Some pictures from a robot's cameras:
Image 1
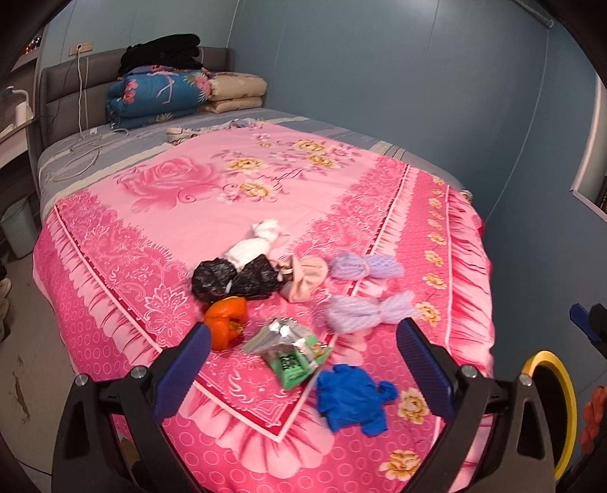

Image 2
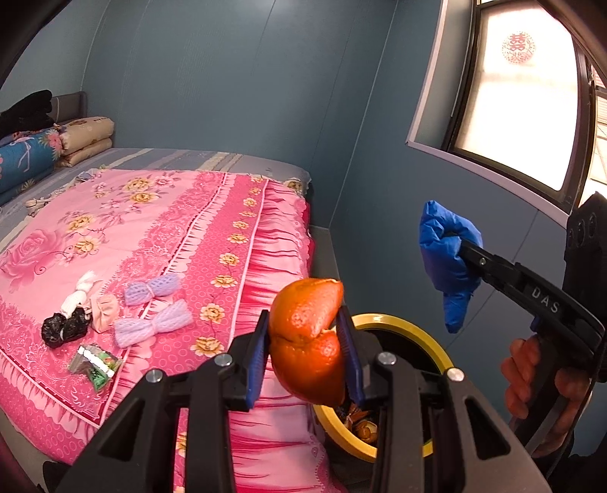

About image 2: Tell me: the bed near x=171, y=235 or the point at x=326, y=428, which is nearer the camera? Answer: The point at x=326, y=428
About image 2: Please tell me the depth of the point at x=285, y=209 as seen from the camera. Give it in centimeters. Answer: About 83.1 cm
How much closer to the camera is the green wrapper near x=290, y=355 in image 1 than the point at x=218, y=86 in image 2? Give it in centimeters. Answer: 104.1 cm
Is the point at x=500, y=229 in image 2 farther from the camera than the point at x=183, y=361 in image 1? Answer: Yes
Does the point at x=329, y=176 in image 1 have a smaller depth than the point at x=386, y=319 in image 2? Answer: No
